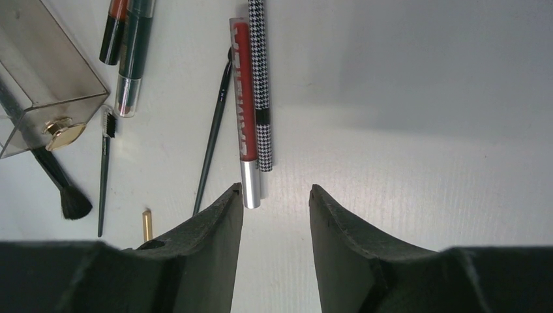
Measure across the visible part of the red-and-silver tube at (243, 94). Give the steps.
Actual size: about 13.1 cm
Endpoints: (238, 18), (252, 208)
Size in pixels = sqrt((252 - 238)^2 + (208 - 18)^2) = 191 px
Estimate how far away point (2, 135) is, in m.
0.340
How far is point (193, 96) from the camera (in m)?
0.215
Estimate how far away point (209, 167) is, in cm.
23.2
